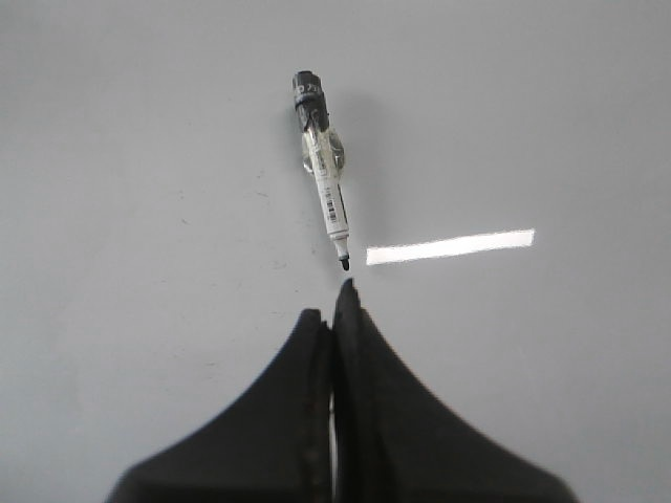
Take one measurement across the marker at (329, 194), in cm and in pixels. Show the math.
Actual size ≈ 12.9 cm
Edge pixels: (309, 72), (341, 266)
Apparent size = √((341 − 309)² + (266 − 72)²) = 197 px
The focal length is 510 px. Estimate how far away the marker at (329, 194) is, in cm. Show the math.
Depth = focal length × actual size ÷ apparent size = 510 × 12.9 ÷ 197 = 33.4 cm
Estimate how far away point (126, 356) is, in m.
0.348
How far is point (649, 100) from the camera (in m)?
0.372
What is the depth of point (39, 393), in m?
0.345
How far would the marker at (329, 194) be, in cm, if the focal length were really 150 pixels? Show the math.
Depth = focal length × actual size ÷ apparent size = 150 × 12.9 ÷ 197 = 9.8 cm
